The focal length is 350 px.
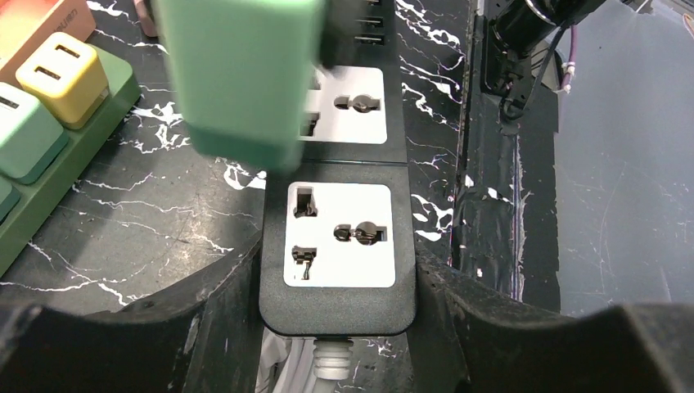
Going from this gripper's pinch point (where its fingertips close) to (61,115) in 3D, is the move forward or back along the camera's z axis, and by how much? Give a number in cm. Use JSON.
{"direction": "forward", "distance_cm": 6.4}

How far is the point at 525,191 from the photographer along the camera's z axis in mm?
387

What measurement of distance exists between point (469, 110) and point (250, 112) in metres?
0.375

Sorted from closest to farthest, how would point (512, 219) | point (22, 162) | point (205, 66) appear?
1. point (205, 66)
2. point (22, 162)
3. point (512, 219)

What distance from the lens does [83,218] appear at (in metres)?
0.248

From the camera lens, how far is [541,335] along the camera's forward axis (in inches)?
1.75

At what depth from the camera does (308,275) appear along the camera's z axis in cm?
10.6

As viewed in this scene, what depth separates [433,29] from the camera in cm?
43.0

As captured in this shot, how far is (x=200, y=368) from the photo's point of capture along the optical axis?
72mm

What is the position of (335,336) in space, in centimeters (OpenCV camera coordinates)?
(-0.2, 3.9, 10.2)

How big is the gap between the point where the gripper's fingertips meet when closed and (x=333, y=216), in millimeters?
38

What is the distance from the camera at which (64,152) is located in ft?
0.760

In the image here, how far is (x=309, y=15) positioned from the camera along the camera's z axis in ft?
0.218

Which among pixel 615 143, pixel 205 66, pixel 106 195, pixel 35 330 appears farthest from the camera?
pixel 615 143

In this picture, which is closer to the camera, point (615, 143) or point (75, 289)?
point (75, 289)

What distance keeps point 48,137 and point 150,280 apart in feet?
0.361

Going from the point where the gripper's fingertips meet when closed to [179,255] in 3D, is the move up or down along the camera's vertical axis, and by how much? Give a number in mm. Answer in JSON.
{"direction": "down", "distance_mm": 23}

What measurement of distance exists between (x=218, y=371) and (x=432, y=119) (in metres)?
0.349

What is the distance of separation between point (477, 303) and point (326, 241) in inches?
1.90

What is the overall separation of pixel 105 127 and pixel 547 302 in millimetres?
421

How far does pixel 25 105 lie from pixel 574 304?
1.550 ft

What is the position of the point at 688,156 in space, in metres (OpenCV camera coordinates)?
(0.511, -0.063, 0.514)

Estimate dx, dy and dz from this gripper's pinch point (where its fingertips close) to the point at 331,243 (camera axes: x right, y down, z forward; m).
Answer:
(0.000, -0.004, -0.039)

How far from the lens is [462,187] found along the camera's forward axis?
0.364 m

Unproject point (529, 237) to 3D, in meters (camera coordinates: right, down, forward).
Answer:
(0.198, 0.039, 0.369)

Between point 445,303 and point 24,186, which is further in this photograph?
point 24,186

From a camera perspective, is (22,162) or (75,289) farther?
(75,289)
